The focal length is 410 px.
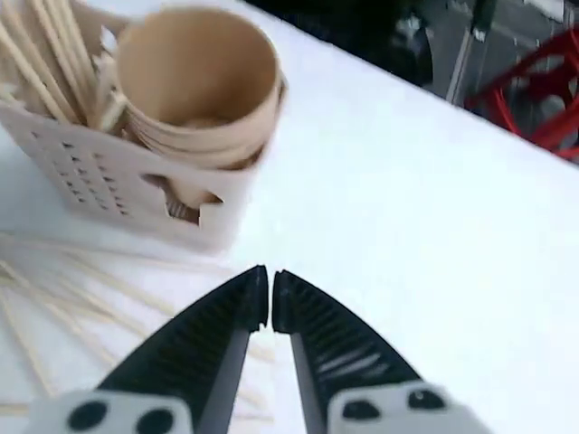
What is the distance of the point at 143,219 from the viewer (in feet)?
0.97

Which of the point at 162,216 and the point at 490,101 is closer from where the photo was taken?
the point at 162,216

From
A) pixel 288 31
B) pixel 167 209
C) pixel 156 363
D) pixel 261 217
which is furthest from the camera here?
pixel 288 31

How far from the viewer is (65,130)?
190 mm

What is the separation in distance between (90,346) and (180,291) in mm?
72

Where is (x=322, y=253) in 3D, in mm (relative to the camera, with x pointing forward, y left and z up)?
(363, -22, -32)

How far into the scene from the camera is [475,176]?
43.2 centimetres

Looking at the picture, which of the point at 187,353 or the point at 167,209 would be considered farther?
the point at 167,209

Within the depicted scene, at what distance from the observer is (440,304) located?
1.225 feet

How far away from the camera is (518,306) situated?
393 millimetres

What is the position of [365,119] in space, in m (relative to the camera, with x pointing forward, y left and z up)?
(0.425, -0.071, 0.102)

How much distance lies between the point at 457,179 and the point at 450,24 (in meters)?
1.37

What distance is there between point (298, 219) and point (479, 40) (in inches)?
59.88

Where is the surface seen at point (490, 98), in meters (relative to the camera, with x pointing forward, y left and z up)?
(1.345, -0.634, 0.391)

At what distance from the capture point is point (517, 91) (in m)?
1.50

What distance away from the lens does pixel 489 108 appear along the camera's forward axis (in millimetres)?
1356

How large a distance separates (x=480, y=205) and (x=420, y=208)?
0.07 meters

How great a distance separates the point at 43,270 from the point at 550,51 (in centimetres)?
136.2

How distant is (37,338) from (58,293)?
3.3 centimetres

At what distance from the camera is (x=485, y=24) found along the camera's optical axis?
154.9 centimetres

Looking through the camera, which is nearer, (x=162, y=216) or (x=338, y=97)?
(x=162, y=216)

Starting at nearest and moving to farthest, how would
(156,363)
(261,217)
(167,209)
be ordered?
(156,363)
(167,209)
(261,217)

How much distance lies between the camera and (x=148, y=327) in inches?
12.08
